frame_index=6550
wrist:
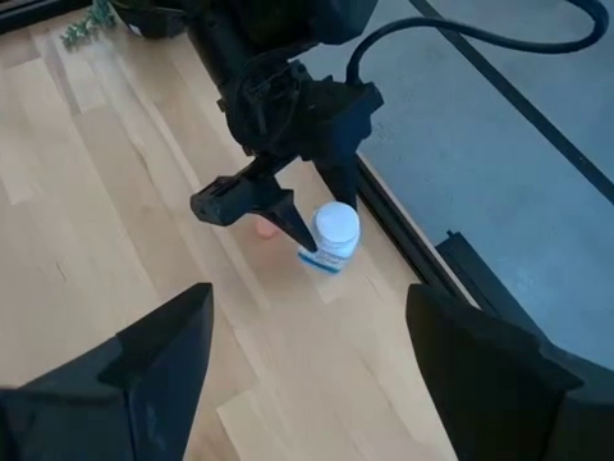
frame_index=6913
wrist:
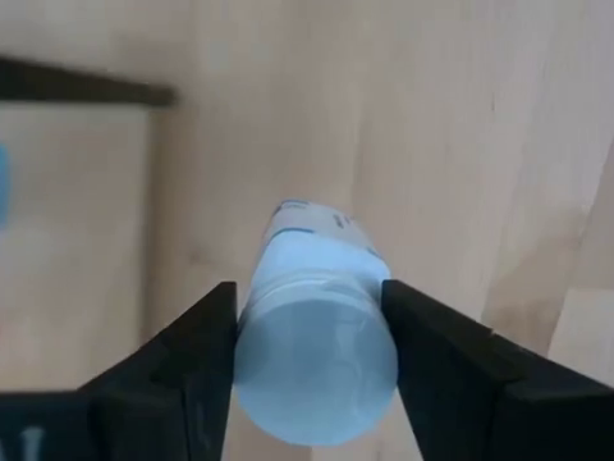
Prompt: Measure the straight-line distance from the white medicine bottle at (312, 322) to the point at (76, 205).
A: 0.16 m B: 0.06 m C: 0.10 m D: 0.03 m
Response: A: 0.16 m

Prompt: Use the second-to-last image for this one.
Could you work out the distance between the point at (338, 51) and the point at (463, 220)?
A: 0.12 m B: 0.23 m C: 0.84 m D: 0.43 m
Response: C: 0.84 m

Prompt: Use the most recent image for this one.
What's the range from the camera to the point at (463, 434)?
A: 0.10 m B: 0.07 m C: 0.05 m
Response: B: 0.07 m

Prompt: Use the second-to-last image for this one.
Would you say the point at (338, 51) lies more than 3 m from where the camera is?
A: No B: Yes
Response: A: No

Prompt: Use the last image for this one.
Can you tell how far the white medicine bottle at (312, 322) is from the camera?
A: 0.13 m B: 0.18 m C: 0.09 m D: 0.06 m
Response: C: 0.09 m

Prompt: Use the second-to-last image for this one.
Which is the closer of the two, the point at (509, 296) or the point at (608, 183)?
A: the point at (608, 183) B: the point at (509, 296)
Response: B: the point at (509, 296)

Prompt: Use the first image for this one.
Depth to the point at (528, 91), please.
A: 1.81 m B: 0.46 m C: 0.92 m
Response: A: 1.81 m

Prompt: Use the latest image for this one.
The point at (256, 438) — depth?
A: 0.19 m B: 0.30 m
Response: B: 0.30 m

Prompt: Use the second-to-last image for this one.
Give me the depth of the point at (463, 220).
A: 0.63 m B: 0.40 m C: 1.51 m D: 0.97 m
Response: C: 1.51 m

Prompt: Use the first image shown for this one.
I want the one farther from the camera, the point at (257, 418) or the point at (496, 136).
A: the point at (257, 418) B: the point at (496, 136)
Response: B: the point at (496, 136)

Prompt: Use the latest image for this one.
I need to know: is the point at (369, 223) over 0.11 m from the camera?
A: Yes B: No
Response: A: Yes

